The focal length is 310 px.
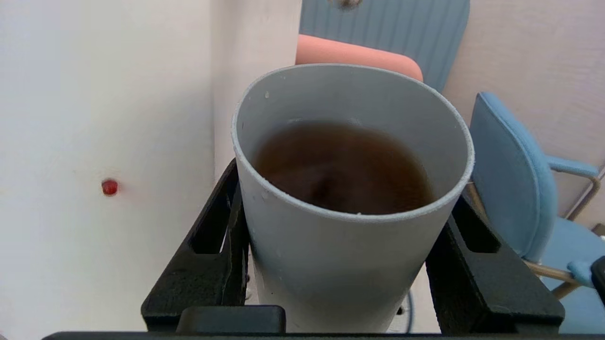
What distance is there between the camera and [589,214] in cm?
107.5

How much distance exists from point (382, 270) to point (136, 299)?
159mm

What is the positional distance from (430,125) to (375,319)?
62 mm

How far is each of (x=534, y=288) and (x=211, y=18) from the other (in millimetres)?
138

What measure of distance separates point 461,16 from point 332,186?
3.546 feet

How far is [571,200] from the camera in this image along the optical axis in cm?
106.0

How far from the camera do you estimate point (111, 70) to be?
0.113m

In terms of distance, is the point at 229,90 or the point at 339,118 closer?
the point at 339,118

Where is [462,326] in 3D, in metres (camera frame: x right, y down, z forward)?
(0.037, 0.035, 0.070)

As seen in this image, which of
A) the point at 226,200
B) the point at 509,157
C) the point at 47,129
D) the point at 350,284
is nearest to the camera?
the point at 350,284

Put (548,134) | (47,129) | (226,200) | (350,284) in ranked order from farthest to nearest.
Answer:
1. (548,134)
2. (47,129)
3. (226,200)
4. (350,284)

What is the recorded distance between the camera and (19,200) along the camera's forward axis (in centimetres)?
13.2

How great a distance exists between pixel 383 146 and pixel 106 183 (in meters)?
0.117

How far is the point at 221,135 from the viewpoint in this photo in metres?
0.158

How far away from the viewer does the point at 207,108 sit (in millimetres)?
141

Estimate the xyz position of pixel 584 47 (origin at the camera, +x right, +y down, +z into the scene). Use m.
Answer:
(0.828, -0.370, 0.892)

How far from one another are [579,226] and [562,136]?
30.6cm

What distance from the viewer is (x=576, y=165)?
94.9cm

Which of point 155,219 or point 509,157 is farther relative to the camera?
point 509,157

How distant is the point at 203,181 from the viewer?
0.512ft

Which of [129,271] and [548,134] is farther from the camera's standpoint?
[548,134]

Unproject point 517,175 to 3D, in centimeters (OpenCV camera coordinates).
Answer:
(42.6, 0.3, 60.3)

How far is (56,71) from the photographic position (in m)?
0.107
